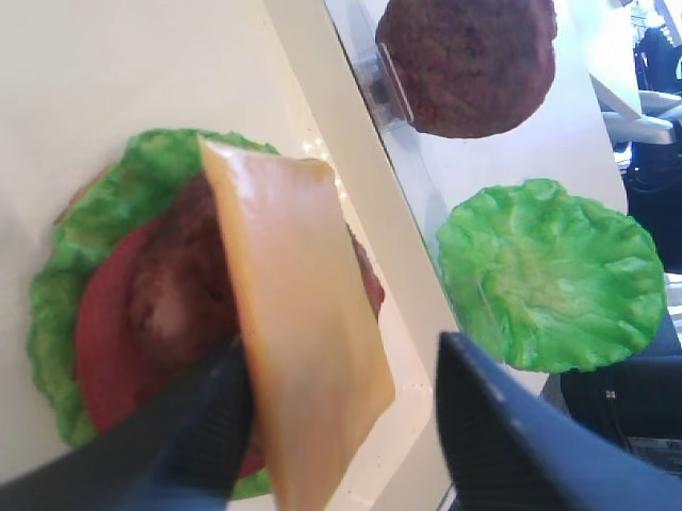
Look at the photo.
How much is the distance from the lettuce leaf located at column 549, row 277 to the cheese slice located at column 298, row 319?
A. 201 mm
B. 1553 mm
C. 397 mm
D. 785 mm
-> A
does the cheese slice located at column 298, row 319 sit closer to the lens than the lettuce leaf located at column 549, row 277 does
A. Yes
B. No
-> A
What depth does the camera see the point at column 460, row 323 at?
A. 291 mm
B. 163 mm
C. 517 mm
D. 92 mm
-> A
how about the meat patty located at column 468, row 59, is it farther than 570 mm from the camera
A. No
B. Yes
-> A
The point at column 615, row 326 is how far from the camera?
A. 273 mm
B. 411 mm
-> A
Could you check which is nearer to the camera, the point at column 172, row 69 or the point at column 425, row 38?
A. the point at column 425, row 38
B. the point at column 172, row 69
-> B
